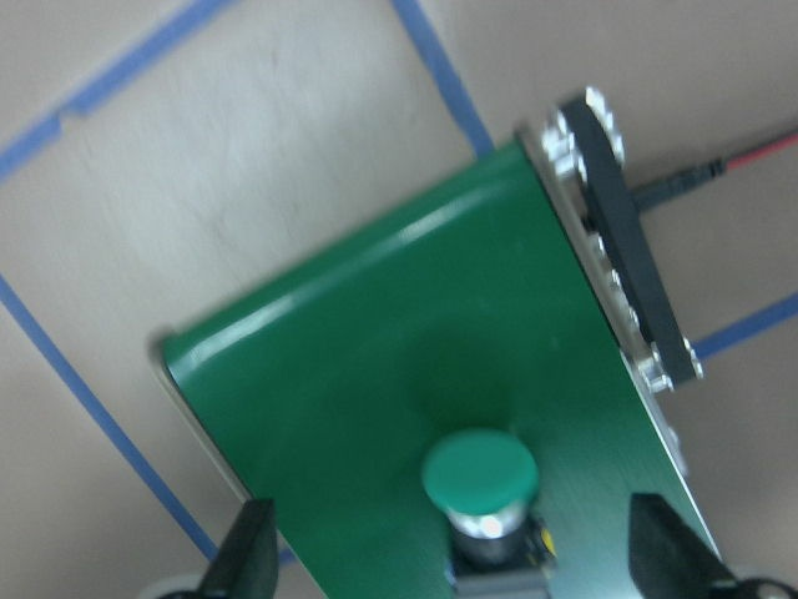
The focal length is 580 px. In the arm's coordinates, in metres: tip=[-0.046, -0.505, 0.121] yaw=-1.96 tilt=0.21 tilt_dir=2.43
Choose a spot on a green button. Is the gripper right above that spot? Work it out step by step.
Green button: at (480, 471)
Going straight down, the gripper lands at: (445, 407)
Offset right in the picture ≈ 0.013 m
Offset up in the picture ≈ -0.021 m
Picture right, in the arm's axes = (cos(yaw), sin(yaw)) = (cos(-1.96), sin(-1.96)) = (-0.379, -0.925)
Picture up, in the arm's axes = (-sin(yaw), cos(yaw)) = (0.925, -0.379)
Move = offset right × picture right + offset up × picture up = 0.013 × (-0.379, -0.925) + (-0.021) × (0.925, -0.379) = (-0.024, -0.004) m
New position = tip + move = (-0.046, -0.505) + (-0.024, -0.004) = (-0.070, -0.509) m
Distance to move = √((-0.024)² + (-0.004)²) = 0.024 m
Lined up (within 0.02 m)? 0.024 ≥ 0.02, so no
